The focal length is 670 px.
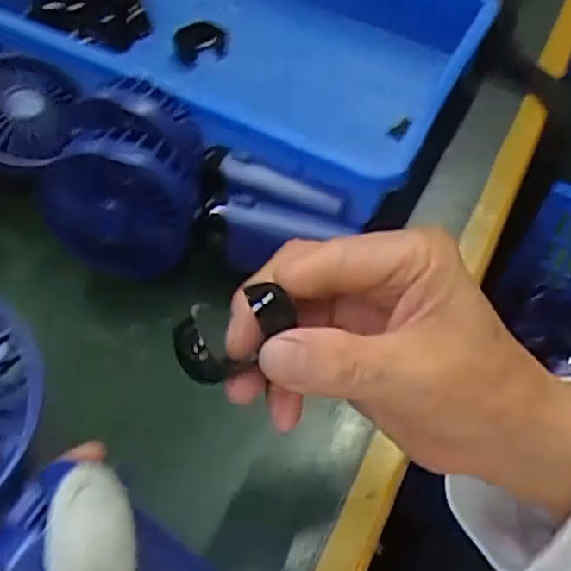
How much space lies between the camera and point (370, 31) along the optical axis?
0.562m

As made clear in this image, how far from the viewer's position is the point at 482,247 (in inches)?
17.42

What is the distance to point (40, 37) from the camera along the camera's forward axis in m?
0.440

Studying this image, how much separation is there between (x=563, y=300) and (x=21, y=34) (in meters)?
0.822

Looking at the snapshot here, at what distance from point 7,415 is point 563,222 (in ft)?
2.997

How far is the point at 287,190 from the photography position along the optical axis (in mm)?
400

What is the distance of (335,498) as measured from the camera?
1.108 ft

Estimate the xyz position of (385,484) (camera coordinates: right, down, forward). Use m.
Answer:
(0.049, 0.097, 0.333)

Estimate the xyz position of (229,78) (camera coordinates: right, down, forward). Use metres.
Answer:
(-0.045, -0.167, 0.528)

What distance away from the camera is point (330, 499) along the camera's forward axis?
1.109 ft

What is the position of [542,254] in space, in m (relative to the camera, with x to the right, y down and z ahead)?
(0.391, -0.047, 1.013)

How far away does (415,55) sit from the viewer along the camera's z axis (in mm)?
547

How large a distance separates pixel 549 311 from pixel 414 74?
0.575m

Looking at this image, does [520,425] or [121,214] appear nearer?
[520,425]

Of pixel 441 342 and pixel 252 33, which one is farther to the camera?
pixel 252 33

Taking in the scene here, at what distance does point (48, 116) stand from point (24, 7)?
14.4 centimetres

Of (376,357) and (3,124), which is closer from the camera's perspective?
(376,357)

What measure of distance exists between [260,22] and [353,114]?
119 mm

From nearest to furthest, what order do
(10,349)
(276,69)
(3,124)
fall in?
(10,349)
(3,124)
(276,69)

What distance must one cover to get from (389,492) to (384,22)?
1.319 ft

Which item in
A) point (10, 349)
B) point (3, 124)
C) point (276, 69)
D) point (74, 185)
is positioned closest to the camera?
point (10, 349)

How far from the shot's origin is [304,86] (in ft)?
1.709

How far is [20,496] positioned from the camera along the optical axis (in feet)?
0.722
